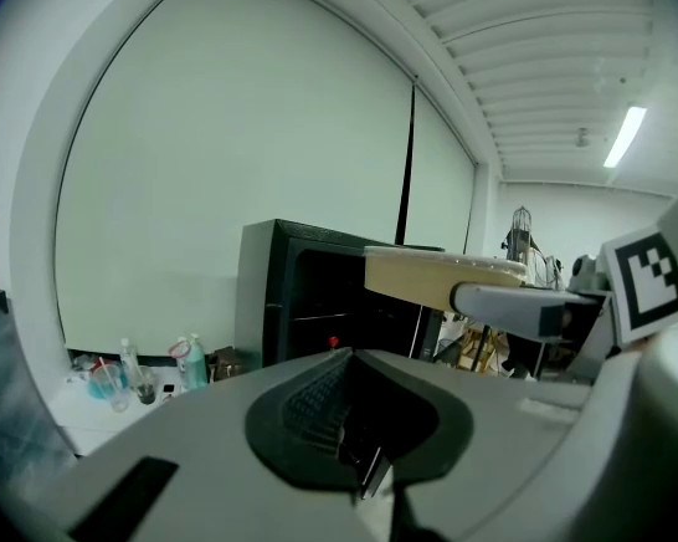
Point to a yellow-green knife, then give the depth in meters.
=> I can't find the yellow-green knife in this picture.
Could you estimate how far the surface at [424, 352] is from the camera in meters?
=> 0.42 m
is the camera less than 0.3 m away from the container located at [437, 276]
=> yes
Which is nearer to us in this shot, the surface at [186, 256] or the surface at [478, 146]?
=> the surface at [186, 256]
